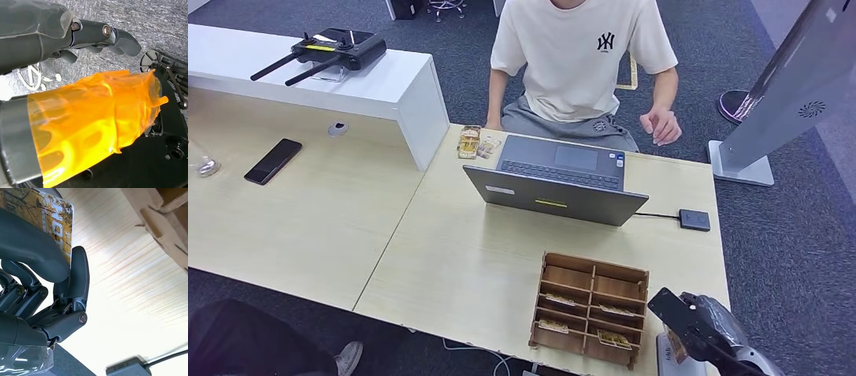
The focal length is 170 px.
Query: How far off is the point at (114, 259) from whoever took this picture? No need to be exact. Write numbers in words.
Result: Twenty-one centimetres
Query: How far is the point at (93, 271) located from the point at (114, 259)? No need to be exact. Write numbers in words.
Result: Three centimetres
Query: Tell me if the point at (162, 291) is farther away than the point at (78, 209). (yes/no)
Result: Yes
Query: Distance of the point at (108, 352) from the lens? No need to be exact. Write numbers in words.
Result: Thirty-one centimetres
